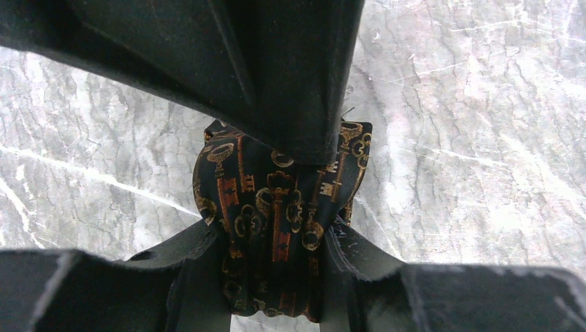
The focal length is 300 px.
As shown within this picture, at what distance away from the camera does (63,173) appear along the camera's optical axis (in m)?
0.17

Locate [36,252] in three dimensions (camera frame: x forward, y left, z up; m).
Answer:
(0.034, 0.030, -0.010)

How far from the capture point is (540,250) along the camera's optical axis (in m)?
0.14

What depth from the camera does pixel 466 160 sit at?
0.15 m

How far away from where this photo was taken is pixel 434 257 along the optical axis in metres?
0.15

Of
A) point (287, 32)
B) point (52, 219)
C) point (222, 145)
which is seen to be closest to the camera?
point (287, 32)

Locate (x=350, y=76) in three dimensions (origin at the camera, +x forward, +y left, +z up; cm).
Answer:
(16.1, -3.2, 4.9)

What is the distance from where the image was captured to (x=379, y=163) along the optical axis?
0.16 metres

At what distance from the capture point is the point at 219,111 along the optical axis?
0.264 feet

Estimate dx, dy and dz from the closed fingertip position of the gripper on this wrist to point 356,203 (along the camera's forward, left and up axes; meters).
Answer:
(0.006, -0.040, -0.001)

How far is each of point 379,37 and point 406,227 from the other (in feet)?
0.34

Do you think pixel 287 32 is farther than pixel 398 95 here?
No

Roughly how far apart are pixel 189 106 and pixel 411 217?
0.12 m

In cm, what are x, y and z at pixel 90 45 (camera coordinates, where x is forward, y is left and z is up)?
(6.1, 4.2, 2.5)

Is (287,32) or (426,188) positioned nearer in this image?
(287,32)

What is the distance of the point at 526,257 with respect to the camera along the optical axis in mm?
146

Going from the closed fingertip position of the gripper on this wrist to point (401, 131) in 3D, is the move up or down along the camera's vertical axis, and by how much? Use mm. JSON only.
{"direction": "up", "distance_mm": 37}

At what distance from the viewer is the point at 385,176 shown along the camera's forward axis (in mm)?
155

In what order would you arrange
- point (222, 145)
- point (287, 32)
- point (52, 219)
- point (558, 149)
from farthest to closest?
point (52, 219) > point (558, 149) > point (222, 145) > point (287, 32)

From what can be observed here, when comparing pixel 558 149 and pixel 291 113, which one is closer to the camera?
pixel 291 113

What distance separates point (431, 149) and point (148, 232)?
158 mm

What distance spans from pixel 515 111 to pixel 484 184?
4.1 cm

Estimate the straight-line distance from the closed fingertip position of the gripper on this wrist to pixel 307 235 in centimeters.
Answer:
5.7

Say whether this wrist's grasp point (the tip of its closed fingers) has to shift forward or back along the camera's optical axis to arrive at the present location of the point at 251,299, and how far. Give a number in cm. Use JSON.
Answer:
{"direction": "back", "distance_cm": 4.3}

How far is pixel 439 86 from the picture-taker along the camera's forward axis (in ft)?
0.51

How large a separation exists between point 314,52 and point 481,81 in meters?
0.13
